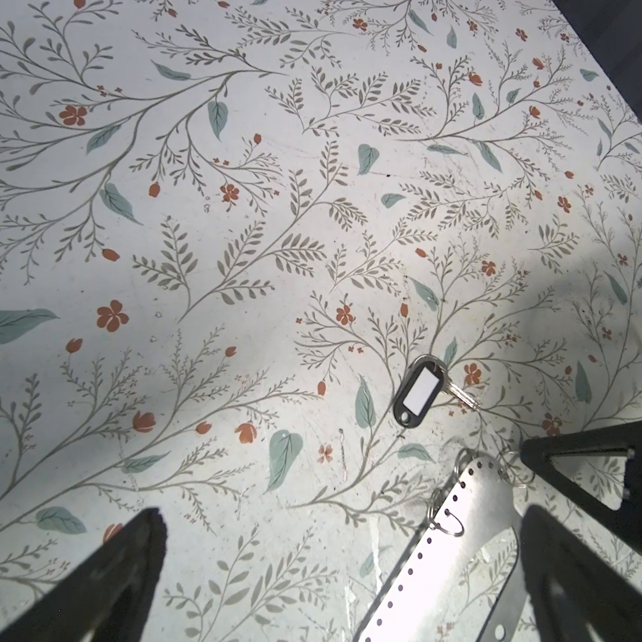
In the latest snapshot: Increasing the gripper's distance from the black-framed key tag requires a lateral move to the left.
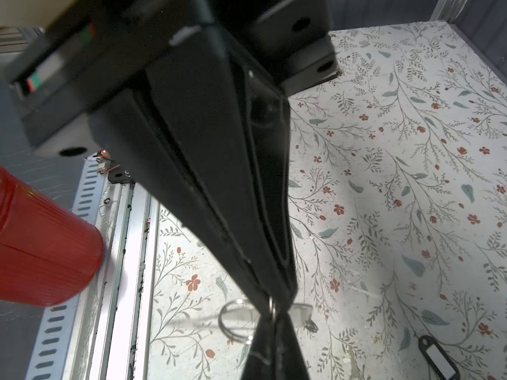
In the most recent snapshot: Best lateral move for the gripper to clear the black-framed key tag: left.
